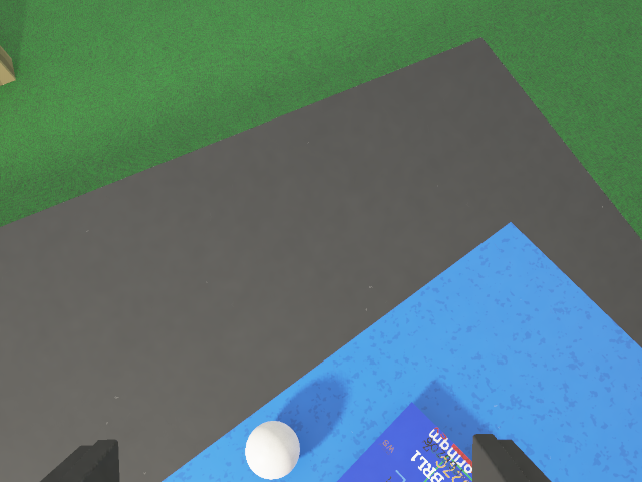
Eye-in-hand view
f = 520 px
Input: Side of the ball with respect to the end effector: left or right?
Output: Left
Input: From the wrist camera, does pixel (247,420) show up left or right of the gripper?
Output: Left
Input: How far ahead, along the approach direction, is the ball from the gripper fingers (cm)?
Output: 26.2 centimetres
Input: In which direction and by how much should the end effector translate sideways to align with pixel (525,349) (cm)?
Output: Right 18.2 centimetres
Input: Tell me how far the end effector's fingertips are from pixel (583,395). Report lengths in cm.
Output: 38.3 centimetres
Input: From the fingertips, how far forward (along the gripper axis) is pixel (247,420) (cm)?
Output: 31.4 centimetres
